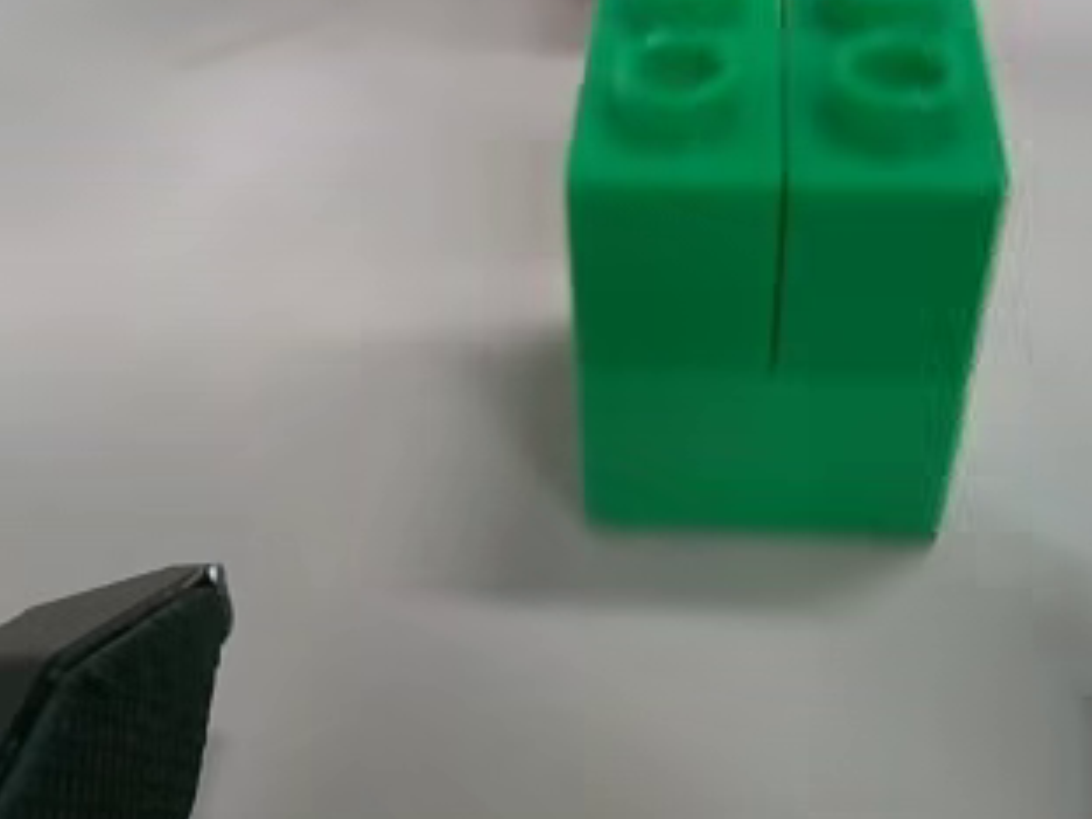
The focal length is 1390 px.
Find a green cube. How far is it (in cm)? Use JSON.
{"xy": [680, 145], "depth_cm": 9.9}
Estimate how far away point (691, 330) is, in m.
0.105
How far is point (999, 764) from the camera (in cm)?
10.3
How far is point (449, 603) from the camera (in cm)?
11.5
